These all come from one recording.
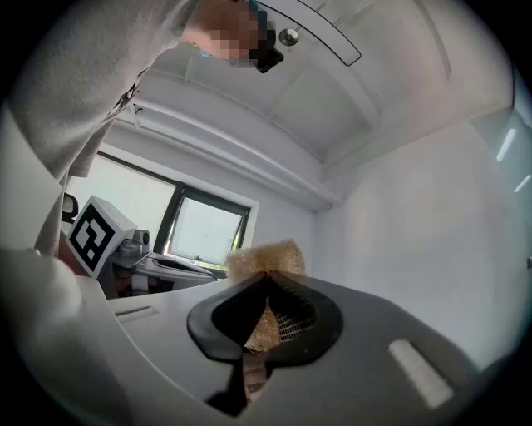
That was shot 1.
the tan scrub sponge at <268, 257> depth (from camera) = 11.7 centimeters
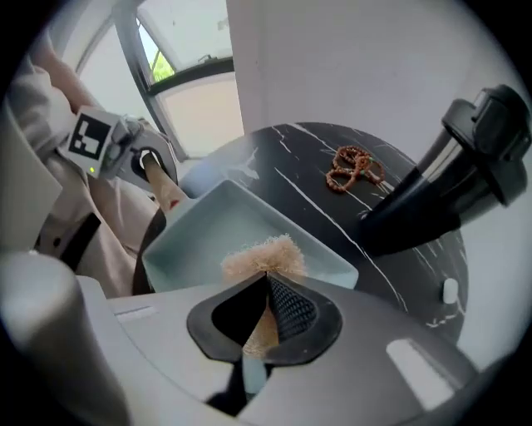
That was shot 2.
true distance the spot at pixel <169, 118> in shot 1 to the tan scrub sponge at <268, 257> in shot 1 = 154.2 centimeters
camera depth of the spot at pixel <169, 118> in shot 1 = 88.4 centimeters
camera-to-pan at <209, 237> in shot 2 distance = 16.1 centimeters
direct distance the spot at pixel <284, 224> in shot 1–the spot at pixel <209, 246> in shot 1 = 97.4 centimeters
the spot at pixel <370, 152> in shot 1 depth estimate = 123.0 centimeters
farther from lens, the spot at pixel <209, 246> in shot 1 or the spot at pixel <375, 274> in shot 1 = the spot at pixel <209, 246> in shot 1
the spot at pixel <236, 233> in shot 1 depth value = 162.9 centimeters
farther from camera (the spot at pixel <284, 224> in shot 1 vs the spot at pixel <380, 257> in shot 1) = the spot at pixel <284, 224> in shot 1
